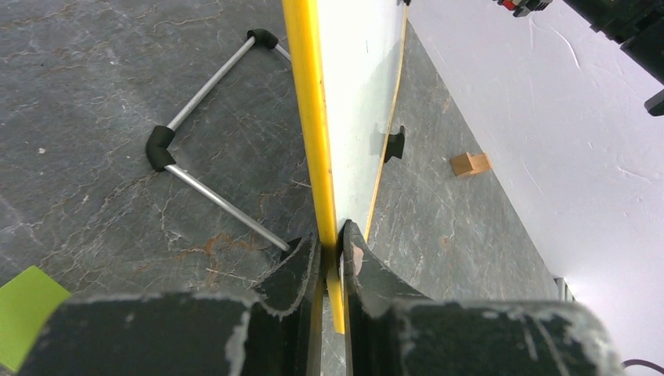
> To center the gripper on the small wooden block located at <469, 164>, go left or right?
right
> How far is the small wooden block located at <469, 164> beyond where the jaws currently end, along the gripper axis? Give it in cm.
22.5
